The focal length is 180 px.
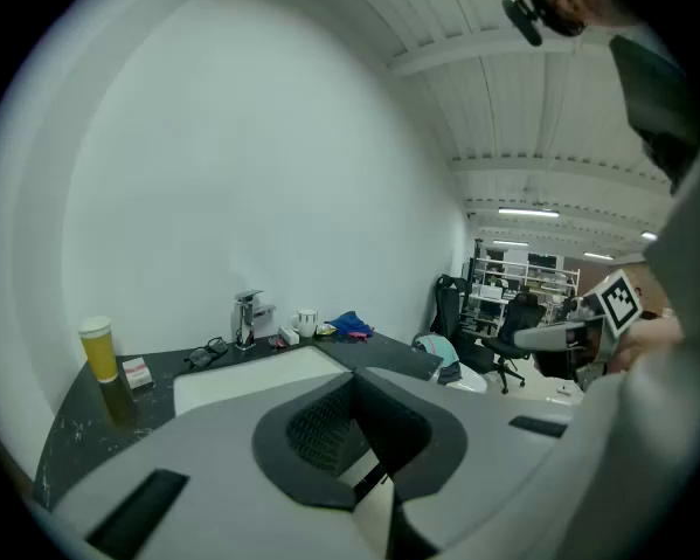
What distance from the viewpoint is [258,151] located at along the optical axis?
0.475 m

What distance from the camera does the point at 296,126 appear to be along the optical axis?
545 mm

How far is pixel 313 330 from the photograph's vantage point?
0.625m

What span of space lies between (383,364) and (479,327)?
1710 millimetres

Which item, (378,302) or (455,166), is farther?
(455,166)

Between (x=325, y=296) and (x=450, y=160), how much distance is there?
113.63 inches

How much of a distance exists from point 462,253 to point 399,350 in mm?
4051

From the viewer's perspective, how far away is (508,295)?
447.8 centimetres

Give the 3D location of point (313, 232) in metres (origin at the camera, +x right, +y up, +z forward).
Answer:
(-0.148, 0.197, 0.703)

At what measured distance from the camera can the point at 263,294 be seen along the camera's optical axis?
1.894 ft

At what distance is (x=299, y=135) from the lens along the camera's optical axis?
56.6 cm

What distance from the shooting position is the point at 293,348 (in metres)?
0.531

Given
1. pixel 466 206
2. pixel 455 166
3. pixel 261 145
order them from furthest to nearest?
pixel 466 206, pixel 455 166, pixel 261 145

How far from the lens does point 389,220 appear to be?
112.0 cm

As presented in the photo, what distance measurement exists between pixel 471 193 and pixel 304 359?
4.291 metres

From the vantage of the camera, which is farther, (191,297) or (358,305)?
(358,305)

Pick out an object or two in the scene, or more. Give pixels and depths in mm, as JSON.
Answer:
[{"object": "cup", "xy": [305, 324], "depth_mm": 606}]

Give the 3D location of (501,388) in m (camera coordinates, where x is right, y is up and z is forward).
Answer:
(1.666, -1.184, 1.370)
